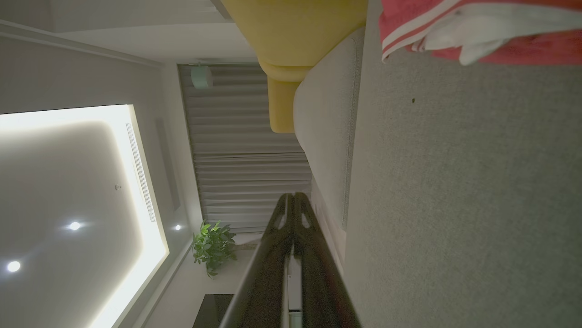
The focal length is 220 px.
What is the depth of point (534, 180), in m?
0.105
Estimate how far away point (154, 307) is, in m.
2.807
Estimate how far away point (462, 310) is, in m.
0.147
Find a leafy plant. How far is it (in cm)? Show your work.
Pixel: (214, 246)
Edge pixels: (193, 249), (234, 248)
Size in pixels = √((234 − 193)² + (249 − 248)²) = 41 px
True size ≈ 62.6 cm
Depth = focal length × true size ÷ size in pixels = 220 × 62.6 ÷ 41 = 335.9 cm
